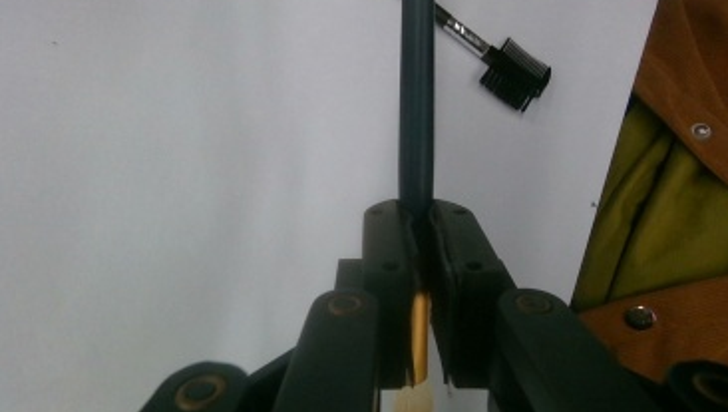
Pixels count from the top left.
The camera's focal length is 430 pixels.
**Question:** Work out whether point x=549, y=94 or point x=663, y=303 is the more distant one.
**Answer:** Point x=663, y=303

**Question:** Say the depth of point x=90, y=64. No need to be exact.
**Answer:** 16 cm

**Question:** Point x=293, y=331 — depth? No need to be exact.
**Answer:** 17 cm

